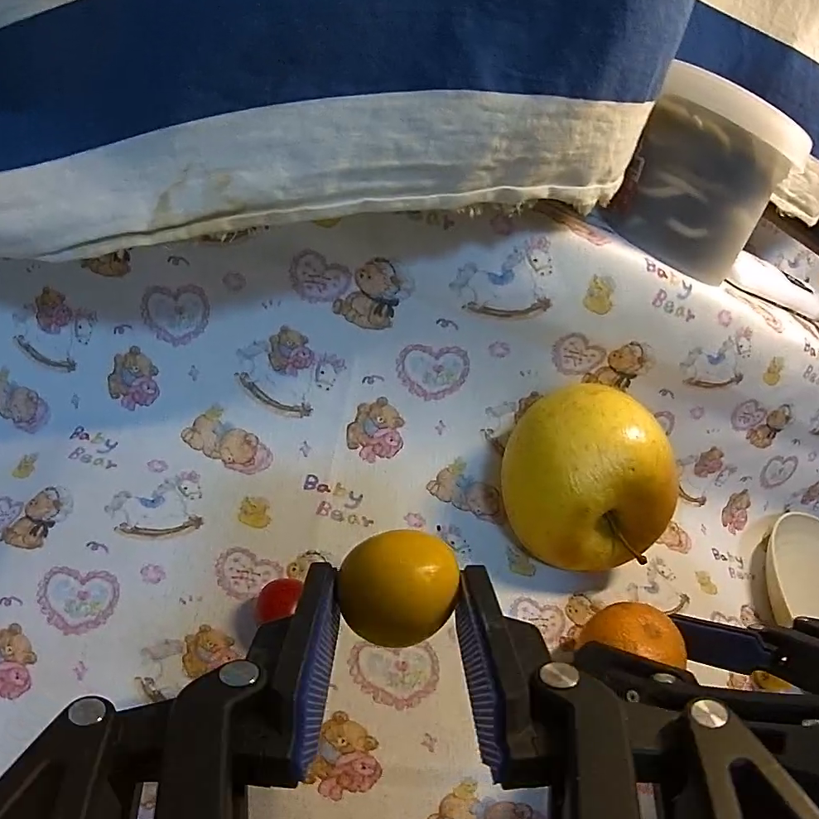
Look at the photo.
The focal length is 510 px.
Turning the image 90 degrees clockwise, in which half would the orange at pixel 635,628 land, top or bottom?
Bottom
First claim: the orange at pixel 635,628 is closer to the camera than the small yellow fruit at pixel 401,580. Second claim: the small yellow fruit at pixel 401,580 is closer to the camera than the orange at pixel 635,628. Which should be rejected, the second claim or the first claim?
The first claim
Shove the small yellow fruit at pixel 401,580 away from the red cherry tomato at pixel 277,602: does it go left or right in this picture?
Right
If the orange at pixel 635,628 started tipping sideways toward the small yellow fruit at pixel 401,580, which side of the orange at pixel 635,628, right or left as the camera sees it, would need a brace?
Left
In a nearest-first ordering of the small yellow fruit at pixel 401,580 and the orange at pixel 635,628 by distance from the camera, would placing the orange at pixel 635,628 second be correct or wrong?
Correct
